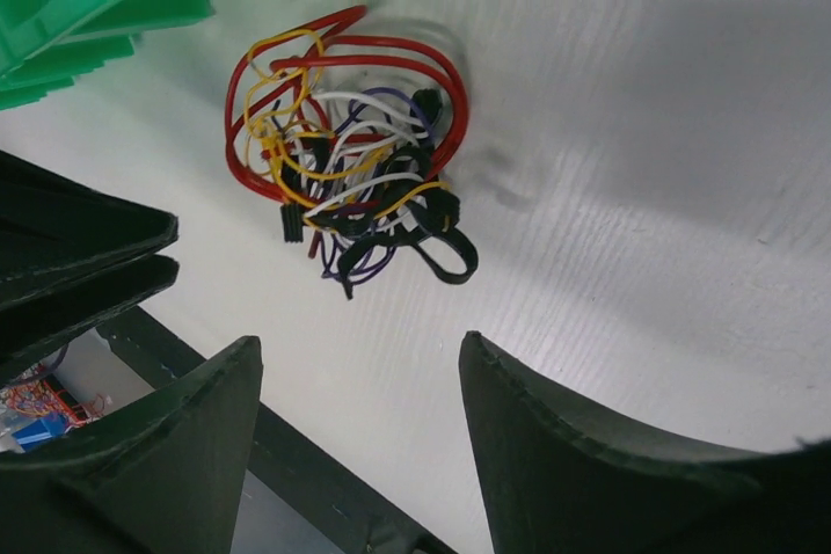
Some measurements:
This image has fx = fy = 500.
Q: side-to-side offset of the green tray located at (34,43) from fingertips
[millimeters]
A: 129 mm to the left
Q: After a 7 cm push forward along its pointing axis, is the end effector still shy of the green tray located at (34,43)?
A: Yes
